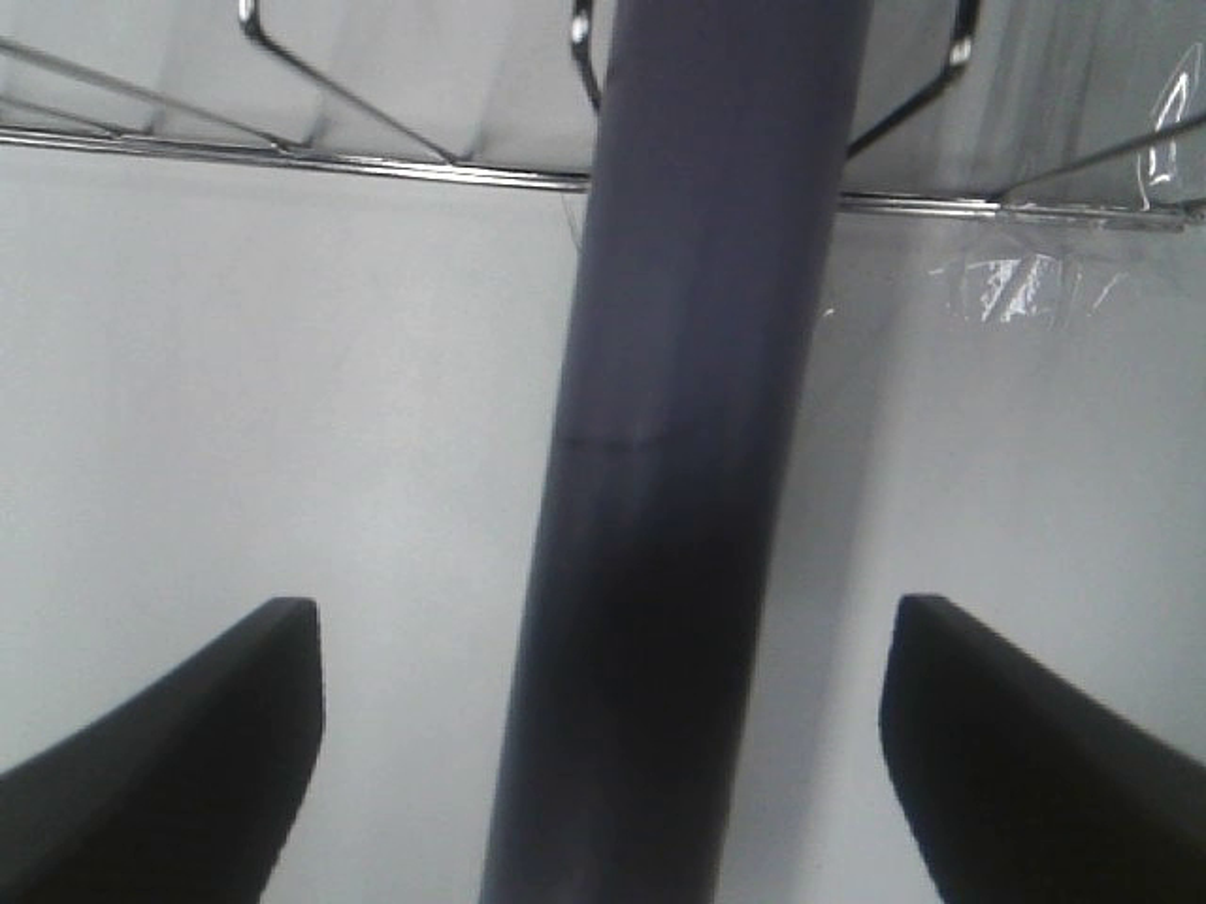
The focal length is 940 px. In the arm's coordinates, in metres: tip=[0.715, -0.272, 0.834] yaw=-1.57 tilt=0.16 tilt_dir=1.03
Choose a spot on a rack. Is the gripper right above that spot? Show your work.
Rack: at (428, 161)
Spot straight below the gripper: (605, 664)
Gap right in the picture ≈ -0.051 m
Gap up in the picture ≈ 0.059 m
Picture right, in the arm's axes = (cos(yaw), sin(yaw)) = (cos(-1.57), sin(-1.57)) = (0.001, -1.000)
Picture up, in the arm's axes = (-sin(yaw), cos(yaw)) = (1.000, 0.001)
Move = gap right · picture right + gap up · picture up = -0.051 · (0.001, -1.000) + 0.059 · (1.000, 0.001) = (0.059, 0.051) m
New position = tip + move = (0.715, -0.272) + (0.059, 0.051) = (0.774, -0.221) m
Length of the move = √(0.059² + 0.051²) = 0.078 m
Lined up (within 0.02 m)? 0.078 ≥ 0.02, so no
